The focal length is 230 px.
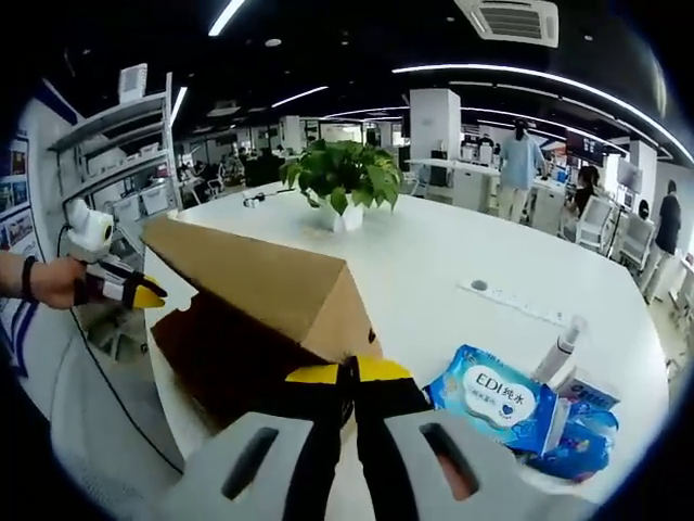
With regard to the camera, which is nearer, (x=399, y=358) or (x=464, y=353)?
(x=464, y=353)

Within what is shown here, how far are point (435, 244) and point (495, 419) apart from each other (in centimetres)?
51.1

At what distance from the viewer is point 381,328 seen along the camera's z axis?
1.191 feet

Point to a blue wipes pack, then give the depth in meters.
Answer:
(493, 405), 0.179 meters

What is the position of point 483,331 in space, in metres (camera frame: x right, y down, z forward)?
(0.231, 0.128, 0.328)

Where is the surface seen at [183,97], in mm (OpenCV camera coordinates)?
(-3394, -3297, 2911)

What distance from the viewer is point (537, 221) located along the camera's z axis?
206.1cm

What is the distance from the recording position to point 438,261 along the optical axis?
54.3 cm

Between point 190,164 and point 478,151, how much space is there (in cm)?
685.4

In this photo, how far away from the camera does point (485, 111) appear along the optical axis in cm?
425.4

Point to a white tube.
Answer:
(560,353)

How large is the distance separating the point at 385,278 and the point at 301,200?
77.5 cm

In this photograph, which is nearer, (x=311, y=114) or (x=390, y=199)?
(x=390, y=199)

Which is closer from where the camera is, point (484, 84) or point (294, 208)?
point (294, 208)

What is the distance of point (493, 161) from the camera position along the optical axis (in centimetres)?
399.1

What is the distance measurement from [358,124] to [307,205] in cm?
572.6

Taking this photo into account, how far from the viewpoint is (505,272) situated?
1.546ft

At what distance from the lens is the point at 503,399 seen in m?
0.181

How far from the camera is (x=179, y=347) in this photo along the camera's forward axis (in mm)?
224
